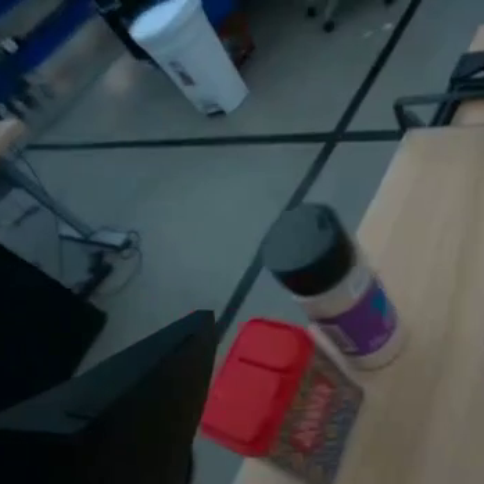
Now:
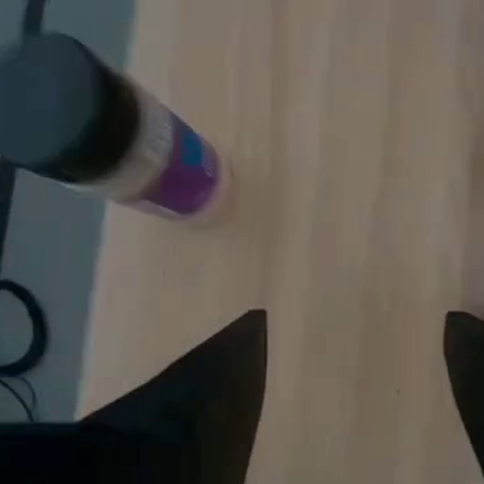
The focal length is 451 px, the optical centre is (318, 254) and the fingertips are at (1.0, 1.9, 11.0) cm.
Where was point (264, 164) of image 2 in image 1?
[433, 334]
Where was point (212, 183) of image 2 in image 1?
[388, 335]
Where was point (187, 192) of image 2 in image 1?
[366, 334]
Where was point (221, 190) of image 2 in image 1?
[392, 344]
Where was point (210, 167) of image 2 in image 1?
[389, 323]
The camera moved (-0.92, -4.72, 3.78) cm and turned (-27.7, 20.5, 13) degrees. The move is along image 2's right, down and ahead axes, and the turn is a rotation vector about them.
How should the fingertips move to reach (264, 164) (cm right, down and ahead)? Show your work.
In image 1: (433, 334)
Lens distortion: small
Without the rotation = (433, 334) rotated by (27.7, -20.5, -13) degrees = (258, 101)
Shift in y = 101 - 164 = -63 px
Pixels from centre = 101 - 254 = -153 px
Depth = (focal length * move down - pixels from centre * move ahead) / shift = (451 * (-4.72) - (-153) * 3.78) / (-63) = (-2128.72 - (-578.34)) / (-63) = -1550.38 / (-63) = 24.6 cm
Right of the camera = (x - centre x) * depth / focal length = (264 - 318) * 24.6 / 451 = -2.9 cm
Down from the camera = (y - centre y) * depth / focal length = (164 - 254) * 24.6 / 451 = -4.9 cm
From the fingertips = (right, down, depth) - fingertips = (-2.9, -4.9, 24.6) - (1.0, 1.9, 11.0) = (-3.9, -6.8, 13.6) cm
Between the fingers? no
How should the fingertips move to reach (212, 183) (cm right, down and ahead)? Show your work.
In image 1: (388, 335)
Lens distortion: small
Without the rotation = (388, 335) rotated by (27.7, -20.5, -13) degrees = (213, 111)
Shift in y = 111 - 183 = -72 px
Pixels from centre = 111 - 254 = -143 px
Depth = (focal length * move down - pixels from centre * move ahead) / shift = (451 * (-4.72) - (-143) * 3.78) / (-72) = (-2128.72 - (-540.54)) / (-72) = -1588.18 / (-72) = 22.1 cm
Right of the camera = (x - centre x) * depth / focal length = (212 - 318) * 22.1 / 451 = -5.2 cm
Down from the camera = (y - centre y) * depth / focal length = (183 - 254) * 22.1 / 451 = -3.5 cm
From the fingertips = (right, down, depth) - fingertips = (-5.2, -3.5, 22.1) - (1.0, 1.9, 11.0) = (-6.2, -5.4, 11.1) cm
Between the fingers? no
